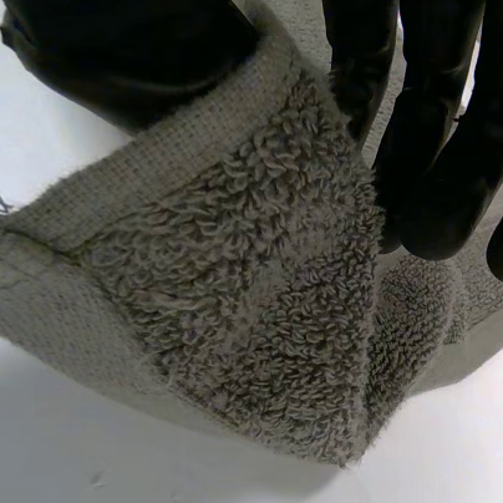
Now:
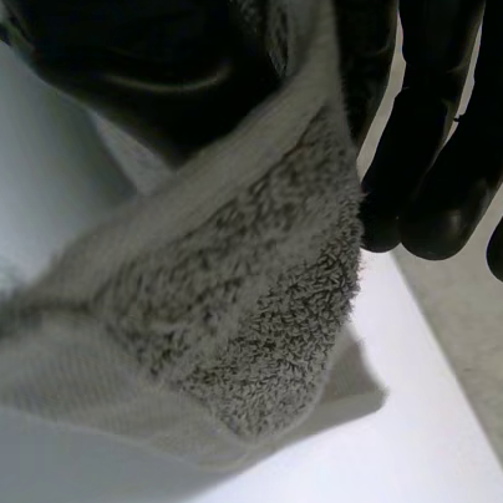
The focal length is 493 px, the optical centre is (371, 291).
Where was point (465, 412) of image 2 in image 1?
out of view
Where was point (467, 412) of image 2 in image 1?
out of view
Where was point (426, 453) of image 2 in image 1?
out of view
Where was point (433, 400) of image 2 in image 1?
out of view
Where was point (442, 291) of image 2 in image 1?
out of view
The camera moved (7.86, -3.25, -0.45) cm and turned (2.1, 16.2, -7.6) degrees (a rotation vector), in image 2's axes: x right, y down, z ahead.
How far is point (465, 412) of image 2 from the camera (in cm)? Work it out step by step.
Same point in image 1: out of view, so can't triangulate
Depth ≈ 62.2 cm
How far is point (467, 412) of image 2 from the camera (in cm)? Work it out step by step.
Same point in image 1: out of view, so can't triangulate
Depth ≈ 63.1 cm
